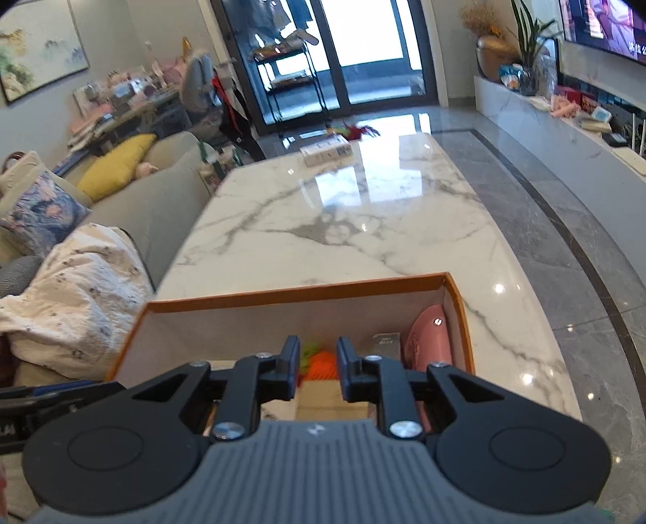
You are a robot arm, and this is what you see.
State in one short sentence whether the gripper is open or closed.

The gripper is open.

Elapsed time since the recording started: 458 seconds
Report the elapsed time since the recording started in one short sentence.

The elapsed time is 458 seconds.

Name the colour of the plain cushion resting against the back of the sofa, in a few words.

Mustard yellow

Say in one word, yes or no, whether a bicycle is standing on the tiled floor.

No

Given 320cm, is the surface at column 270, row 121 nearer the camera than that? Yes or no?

yes

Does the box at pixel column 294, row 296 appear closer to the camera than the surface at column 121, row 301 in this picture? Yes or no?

yes

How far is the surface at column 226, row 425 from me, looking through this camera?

approximately 5.8cm

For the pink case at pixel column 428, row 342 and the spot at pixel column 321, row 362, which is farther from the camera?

the spot at pixel column 321, row 362

